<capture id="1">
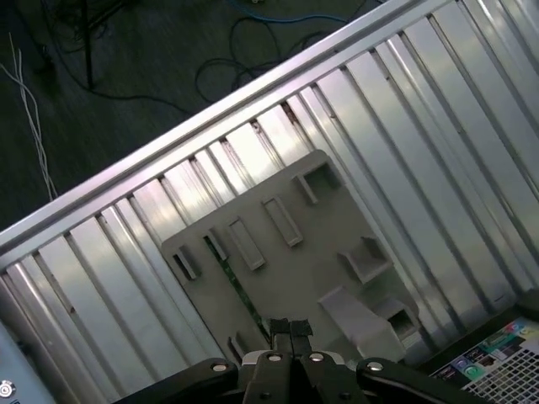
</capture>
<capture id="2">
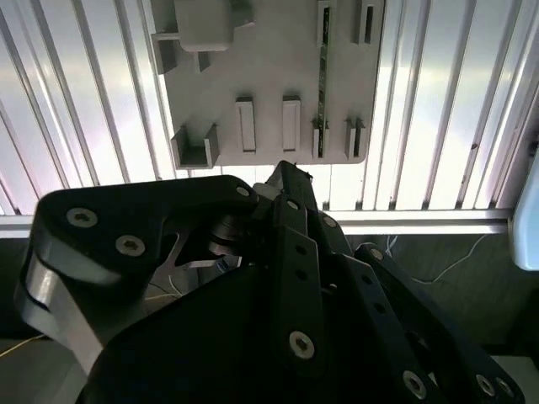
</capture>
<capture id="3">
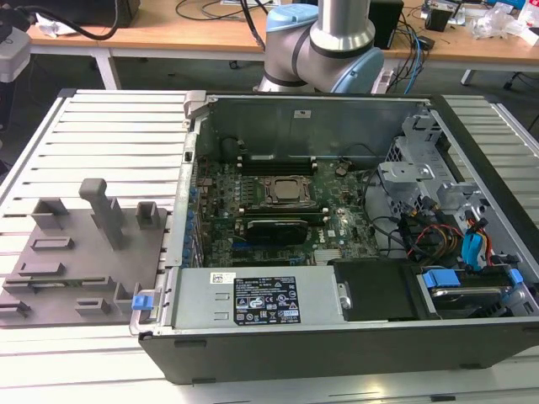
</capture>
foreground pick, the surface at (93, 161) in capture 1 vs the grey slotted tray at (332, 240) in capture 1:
The grey slotted tray at (332, 240) in capture 1.
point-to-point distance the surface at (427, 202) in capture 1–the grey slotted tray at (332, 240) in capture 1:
0.119 m.
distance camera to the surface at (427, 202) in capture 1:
0.378 m.
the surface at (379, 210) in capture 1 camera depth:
0.376 m.
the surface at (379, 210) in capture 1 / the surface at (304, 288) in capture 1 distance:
0.121 m.
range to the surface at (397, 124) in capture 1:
0.378 m.
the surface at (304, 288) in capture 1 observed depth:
0.362 m.
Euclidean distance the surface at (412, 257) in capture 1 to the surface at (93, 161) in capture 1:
1.142 m.
